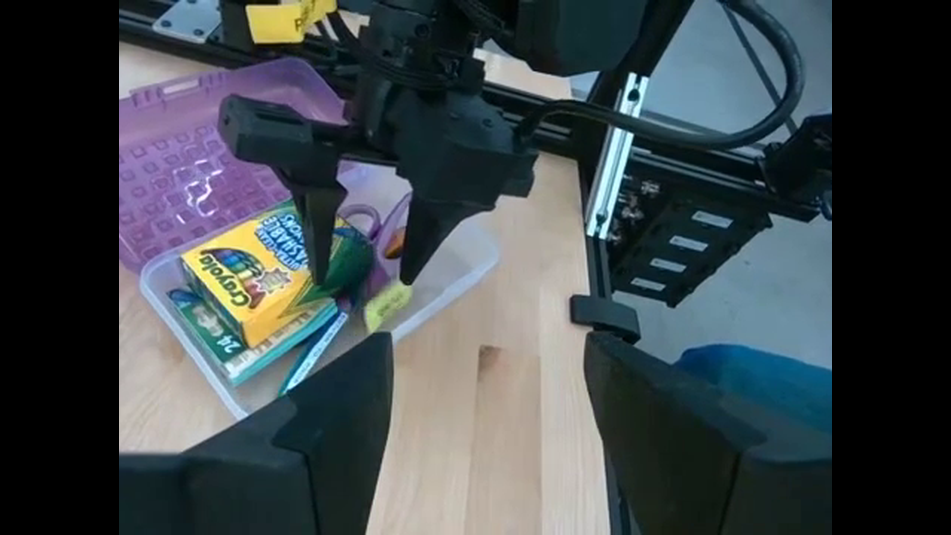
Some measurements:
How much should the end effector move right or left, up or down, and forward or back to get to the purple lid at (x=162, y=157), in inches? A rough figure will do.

Left by 9 inches, then up by 1 inch, then forward by 11 inches.

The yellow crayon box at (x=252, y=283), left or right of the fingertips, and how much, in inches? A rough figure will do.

Left by 5 inches.

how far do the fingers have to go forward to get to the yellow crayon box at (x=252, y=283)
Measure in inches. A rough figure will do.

7 inches.

